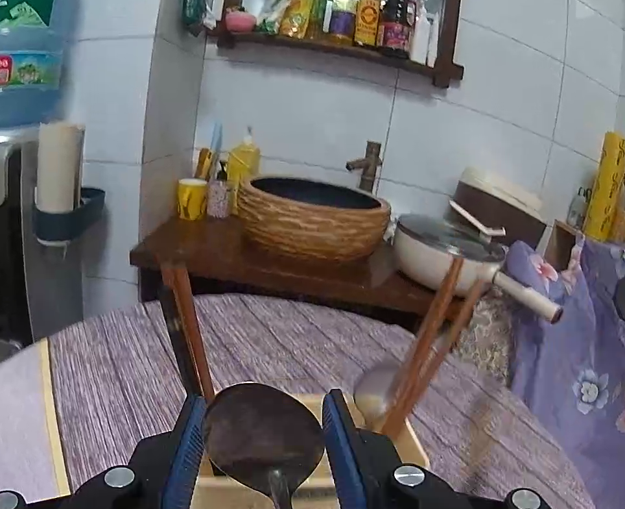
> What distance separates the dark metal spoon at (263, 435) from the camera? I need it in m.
0.106
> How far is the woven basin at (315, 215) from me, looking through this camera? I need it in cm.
82.7
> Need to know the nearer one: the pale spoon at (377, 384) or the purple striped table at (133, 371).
pale spoon
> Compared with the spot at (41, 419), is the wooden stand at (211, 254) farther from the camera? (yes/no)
Yes
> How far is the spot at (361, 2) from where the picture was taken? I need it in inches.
38.6
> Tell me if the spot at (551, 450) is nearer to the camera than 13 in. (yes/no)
No
